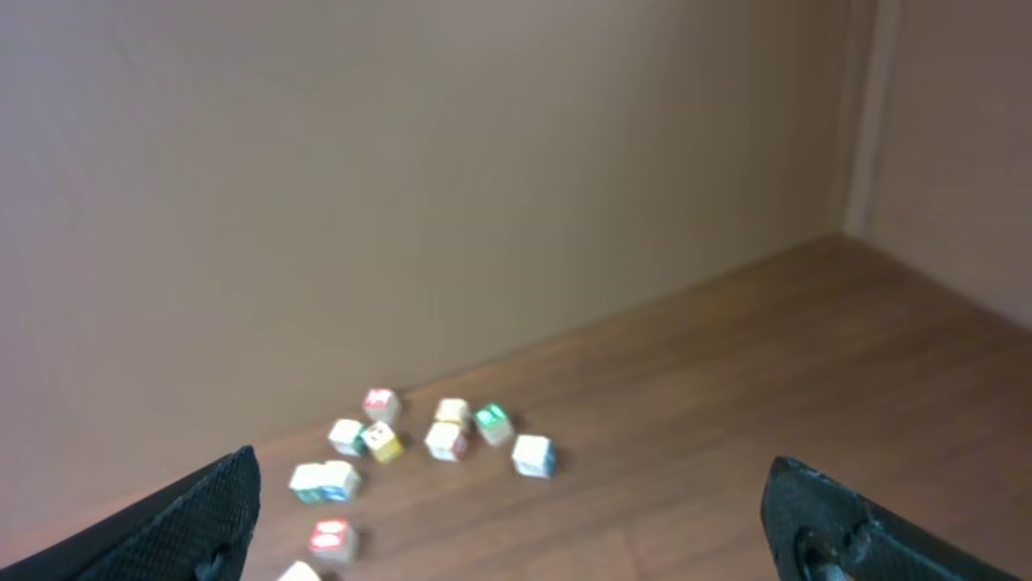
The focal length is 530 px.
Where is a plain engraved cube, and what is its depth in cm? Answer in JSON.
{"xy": [536, 451], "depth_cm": 54.7}
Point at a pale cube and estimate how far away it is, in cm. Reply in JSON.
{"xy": [381, 404], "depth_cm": 66.6}
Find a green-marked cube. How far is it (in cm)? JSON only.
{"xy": [492, 420], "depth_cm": 59.6}
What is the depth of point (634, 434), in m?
0.57
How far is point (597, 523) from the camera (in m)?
0.49
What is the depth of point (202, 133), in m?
0.50
